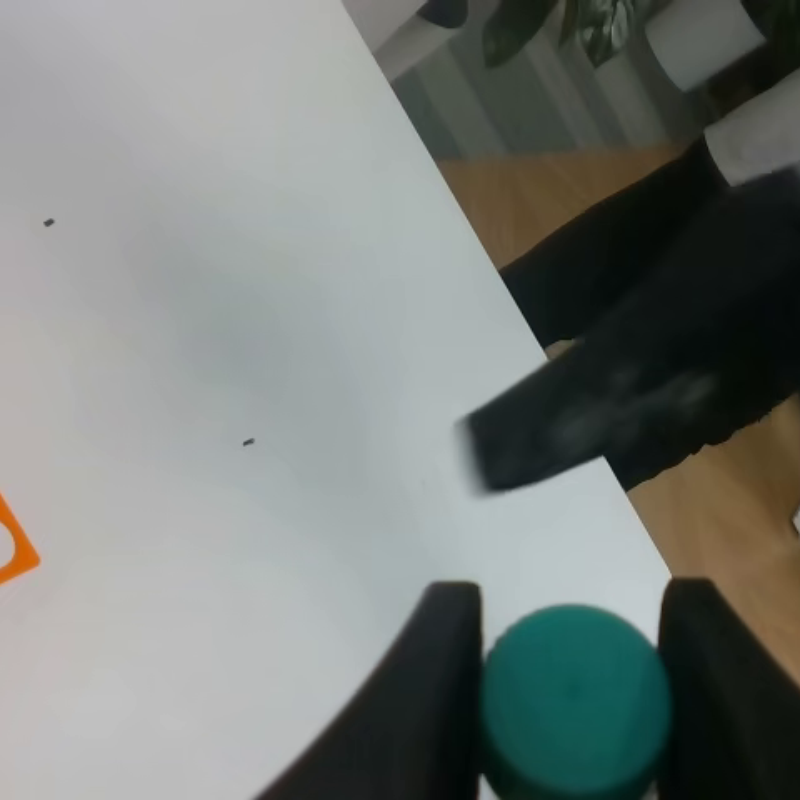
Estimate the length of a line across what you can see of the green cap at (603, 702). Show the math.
Real size ≈ 2.0 cm
Edges: (480, 702), (670, 702)
Size in pixels = 670 − 480 = 190 px
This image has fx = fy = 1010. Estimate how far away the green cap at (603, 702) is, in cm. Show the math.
Distance from the camera = focal length × real size ÷ size in pixels = 1010 × 2.0 ÷ 190 = 10.6 cm
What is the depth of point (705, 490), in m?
2.66
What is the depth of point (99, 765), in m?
0.33
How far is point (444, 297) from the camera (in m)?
0.62
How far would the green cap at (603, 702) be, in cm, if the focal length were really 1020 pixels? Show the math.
Distance from the camera = focal length × real size ÷ size in pixels = 1020 × 2.0 ÷ 190 = 10.7 cm
